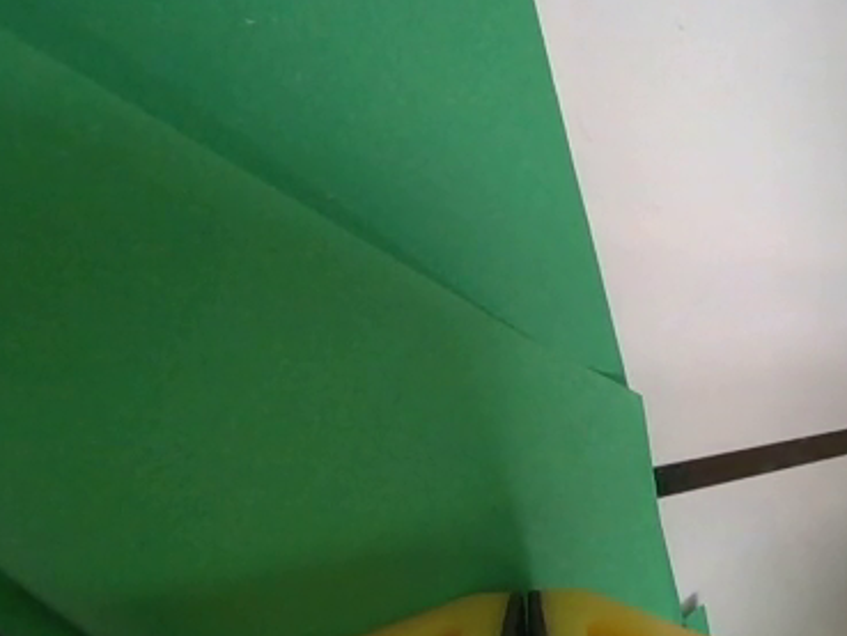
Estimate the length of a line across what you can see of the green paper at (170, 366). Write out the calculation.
Physical size ≈ 3.4 cm
Opposite edges: (38, 597), (273, 189)
Size in the image = sqrt((273 - 38)^2 + (597 - 189)^2) = 471 px
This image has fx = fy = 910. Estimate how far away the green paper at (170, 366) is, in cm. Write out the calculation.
Distance = focal length * physical size / size in the image = 910 * 3.4 / 471 = 6.6 cm
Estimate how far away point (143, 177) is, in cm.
6.4
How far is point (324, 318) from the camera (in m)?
0.075
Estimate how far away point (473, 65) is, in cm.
8.1
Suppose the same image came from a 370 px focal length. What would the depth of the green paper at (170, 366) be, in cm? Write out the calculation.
Distance = focal length * physical size / size in the image = 370 * 3.4 / 471 = 2.7 cm
